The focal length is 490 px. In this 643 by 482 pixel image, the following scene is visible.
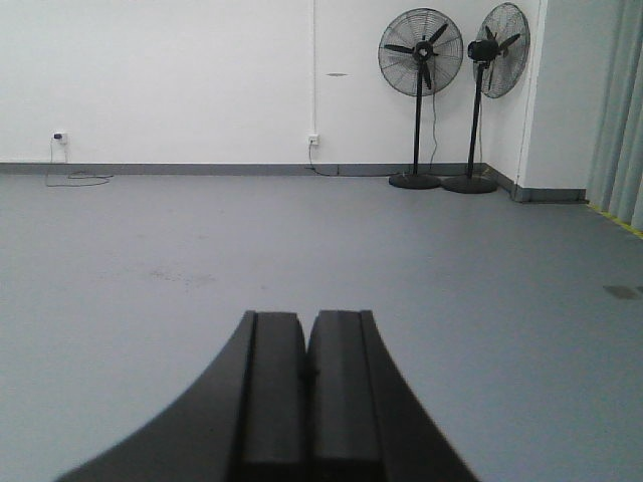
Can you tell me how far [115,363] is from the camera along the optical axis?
164.5cm

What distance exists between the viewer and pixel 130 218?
307.1cm

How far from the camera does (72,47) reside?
3855 mm

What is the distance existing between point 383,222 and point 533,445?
1.748 metres

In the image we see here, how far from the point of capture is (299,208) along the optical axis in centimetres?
321.1

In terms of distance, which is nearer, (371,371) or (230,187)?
(371,371)

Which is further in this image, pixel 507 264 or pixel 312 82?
pixel 312 82

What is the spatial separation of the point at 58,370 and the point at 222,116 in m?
2.685

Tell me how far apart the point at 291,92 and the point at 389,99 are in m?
0.757

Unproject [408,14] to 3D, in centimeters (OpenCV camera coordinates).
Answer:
(69.9, -149.4, 363.5)

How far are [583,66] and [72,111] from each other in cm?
368.0

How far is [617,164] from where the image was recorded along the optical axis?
9.500 ft

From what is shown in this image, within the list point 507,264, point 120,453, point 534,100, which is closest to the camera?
point 120,453

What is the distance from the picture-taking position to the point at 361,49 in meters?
3.760

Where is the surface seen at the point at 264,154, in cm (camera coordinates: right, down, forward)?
(-38.4, -53.5, 403.3)

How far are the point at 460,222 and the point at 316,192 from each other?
3.540ft

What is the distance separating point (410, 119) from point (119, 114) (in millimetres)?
2315

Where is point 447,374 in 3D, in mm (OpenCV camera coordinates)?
(426, 486, 1575)

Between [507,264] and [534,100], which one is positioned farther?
[534,100]

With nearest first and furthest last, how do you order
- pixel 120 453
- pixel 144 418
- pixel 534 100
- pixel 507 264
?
pixel 120 453, pixel 144 418, pixel 507 264, pixel 534 100

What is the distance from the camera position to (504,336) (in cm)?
177.4

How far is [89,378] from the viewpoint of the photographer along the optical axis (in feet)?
5.146

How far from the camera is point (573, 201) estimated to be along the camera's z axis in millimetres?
3264
